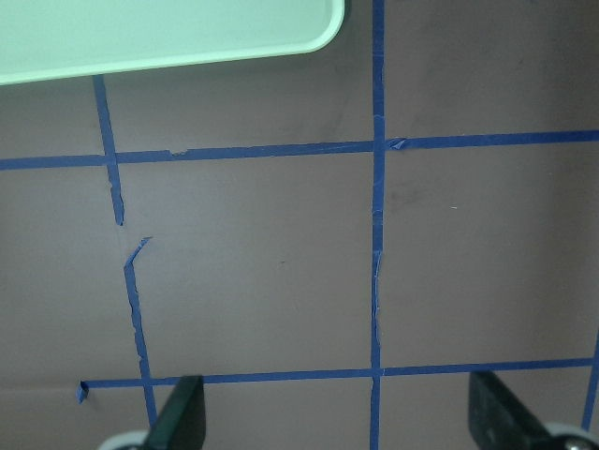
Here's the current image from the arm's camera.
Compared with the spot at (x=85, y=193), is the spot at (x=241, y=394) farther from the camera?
yes
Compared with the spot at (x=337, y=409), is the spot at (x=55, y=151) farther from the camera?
no
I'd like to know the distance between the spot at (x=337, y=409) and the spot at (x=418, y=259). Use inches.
7.5
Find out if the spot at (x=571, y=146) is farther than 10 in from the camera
yes
